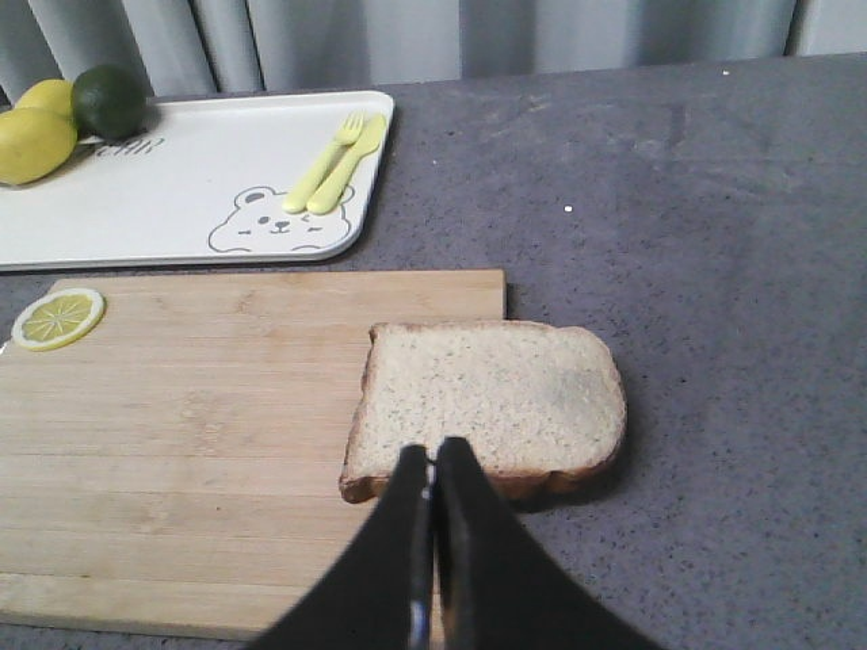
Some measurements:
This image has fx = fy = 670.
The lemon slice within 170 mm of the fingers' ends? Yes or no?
No.
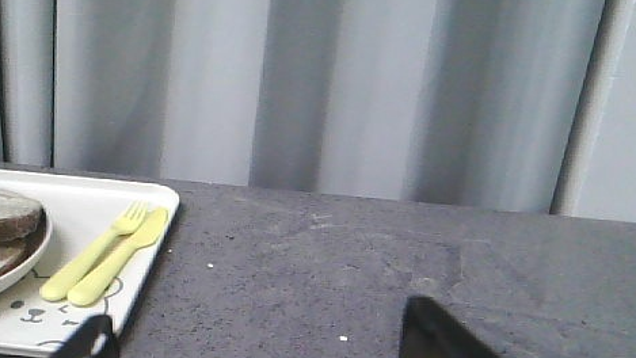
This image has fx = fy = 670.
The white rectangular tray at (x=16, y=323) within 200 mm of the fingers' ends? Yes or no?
No.
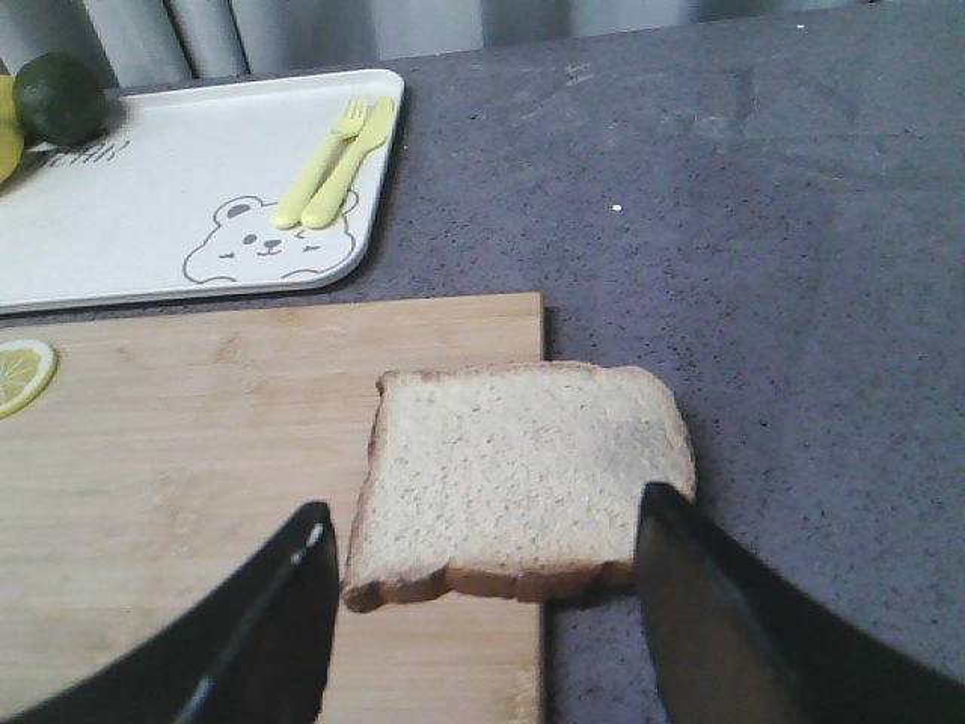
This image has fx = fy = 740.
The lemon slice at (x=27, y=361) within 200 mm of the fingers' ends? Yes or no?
No.
